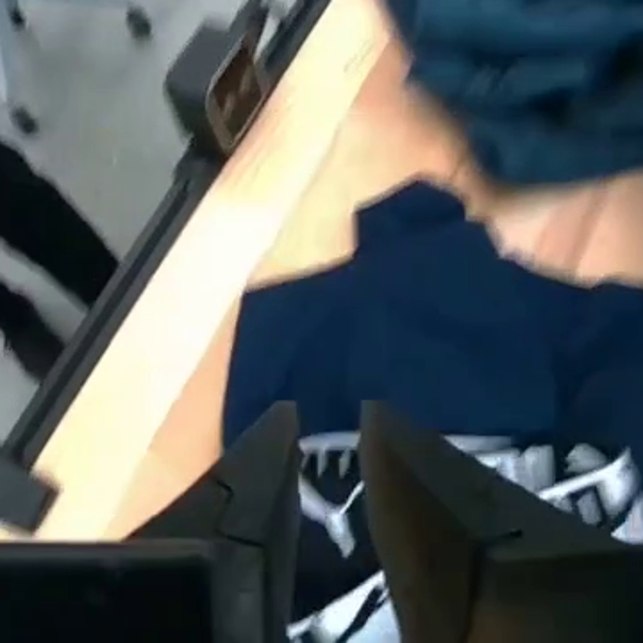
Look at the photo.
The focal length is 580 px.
How far is the navy cloth @ (465, 340) from where the picture was taken? A rough figure will do.

239 millimeters.

Left/right offset of the navy cloth @ (465, 340) with respect to the end effector? A rough figure will do.

70 millimeters to the right.

